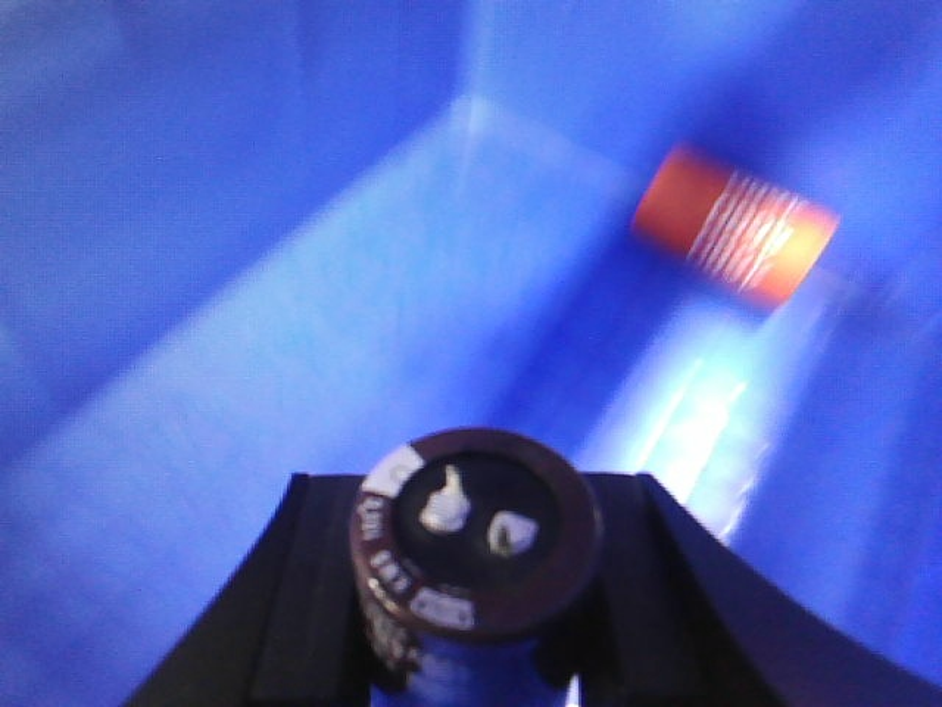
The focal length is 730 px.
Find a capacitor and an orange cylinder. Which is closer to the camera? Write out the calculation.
Capacitor: at (474, 538), depth ≈ 8.3 cm
Orange cylinder: at (736, 227), depth ≈ 34.0 cm
Depths: 8.3 < 34.0
Answer: capacitor
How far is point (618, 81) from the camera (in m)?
0.35
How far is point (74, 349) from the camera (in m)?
0.25
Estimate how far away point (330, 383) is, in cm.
29.8
